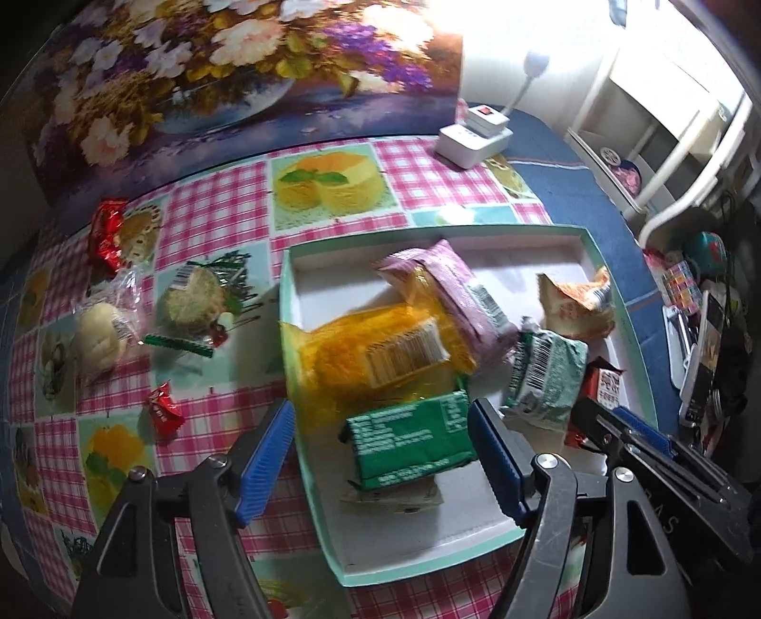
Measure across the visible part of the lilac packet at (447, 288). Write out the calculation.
Real size ≈ 10.3 cm
Opposite edges: (405, 249), (510, 348)
Size in pixels = √((510 - 405)² + (348 - 249)²) = 144 px
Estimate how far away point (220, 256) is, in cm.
22.8
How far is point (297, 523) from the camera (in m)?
0.160
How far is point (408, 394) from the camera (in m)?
0.161
